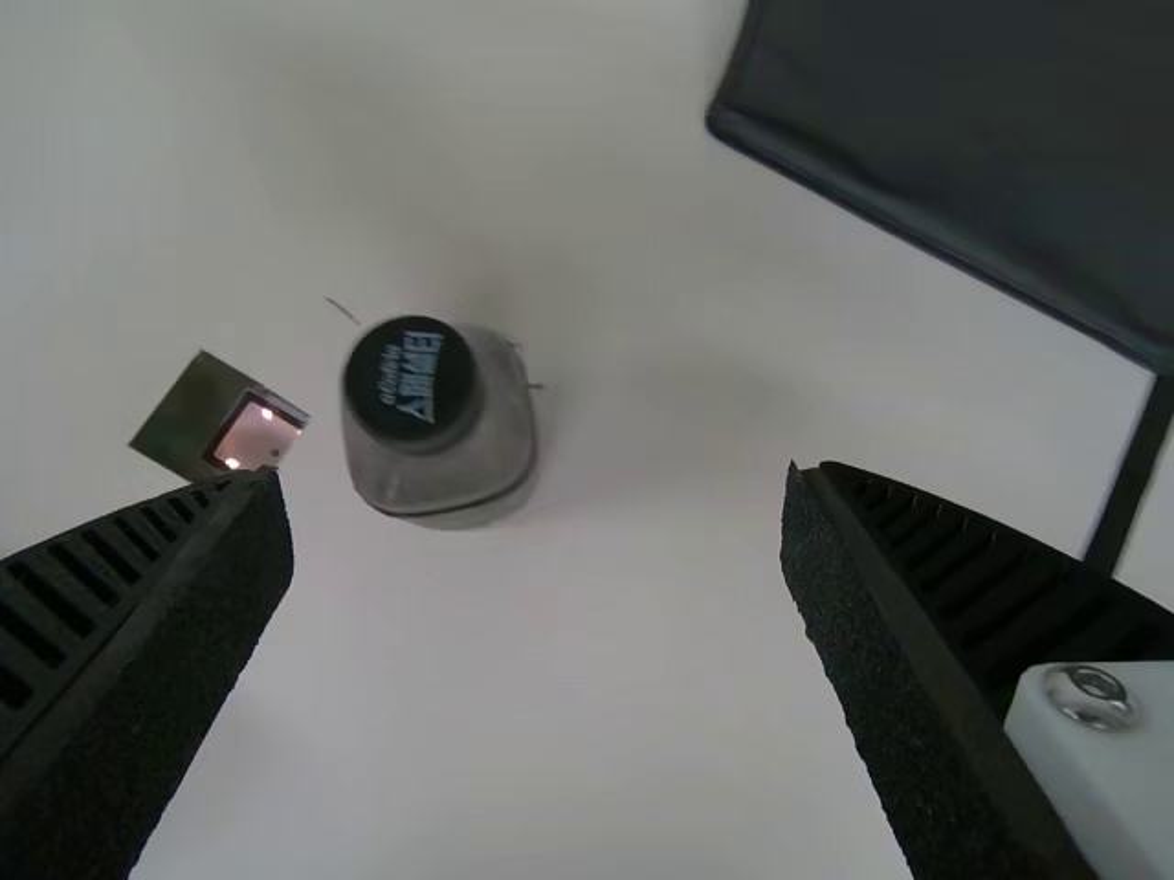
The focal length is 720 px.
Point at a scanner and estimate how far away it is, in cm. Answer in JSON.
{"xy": [224, 422], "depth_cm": 36.3}
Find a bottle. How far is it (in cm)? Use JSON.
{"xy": [441, 426], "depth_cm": 20.3}
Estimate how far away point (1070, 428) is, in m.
0.386
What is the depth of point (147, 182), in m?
0.389
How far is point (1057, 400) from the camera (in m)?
0.388
